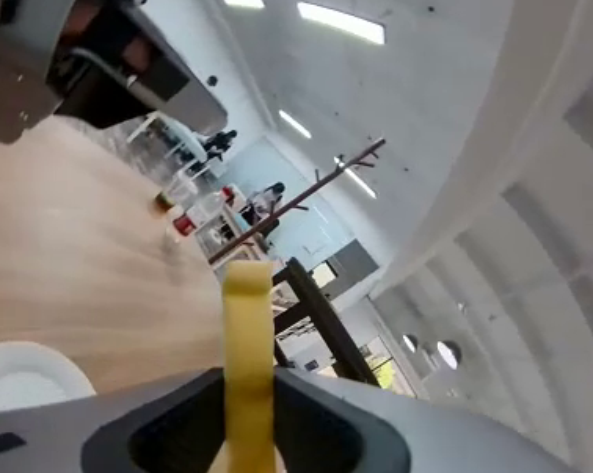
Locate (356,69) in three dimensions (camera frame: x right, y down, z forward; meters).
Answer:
(1.172, -2.956, 3.859)

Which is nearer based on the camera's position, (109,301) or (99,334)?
(99,334)

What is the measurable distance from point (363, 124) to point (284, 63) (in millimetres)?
2748

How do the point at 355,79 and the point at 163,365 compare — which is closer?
the point at 163,365

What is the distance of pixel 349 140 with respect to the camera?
598.6 cm

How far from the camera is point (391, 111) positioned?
156.79 inches

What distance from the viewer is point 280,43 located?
4.92 metres

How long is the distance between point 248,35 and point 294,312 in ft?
22.23

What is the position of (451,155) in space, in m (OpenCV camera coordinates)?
(2.422, -1.253, 3.447)

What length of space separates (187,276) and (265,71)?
6.94 meters

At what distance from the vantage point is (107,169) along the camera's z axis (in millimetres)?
539

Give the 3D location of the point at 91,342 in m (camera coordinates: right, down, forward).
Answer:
(-0.279, 0.147, 0.232)

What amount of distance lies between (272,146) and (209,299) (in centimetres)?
699.3

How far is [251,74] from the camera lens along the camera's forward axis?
5.63m

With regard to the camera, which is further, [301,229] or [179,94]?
[301,229]

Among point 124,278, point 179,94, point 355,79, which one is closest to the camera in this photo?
point 179,94

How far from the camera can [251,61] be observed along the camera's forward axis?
5418 mm

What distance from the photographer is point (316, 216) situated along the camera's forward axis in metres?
6.44

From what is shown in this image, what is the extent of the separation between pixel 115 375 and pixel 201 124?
13.40 inches

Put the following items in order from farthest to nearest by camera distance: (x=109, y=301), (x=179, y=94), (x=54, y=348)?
(x=109, y=301), (x=54, y=348), (x=179, y=94)

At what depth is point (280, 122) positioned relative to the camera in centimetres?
699.3

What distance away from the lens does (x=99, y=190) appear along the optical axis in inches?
17.88

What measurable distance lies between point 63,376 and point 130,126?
5.12 metres
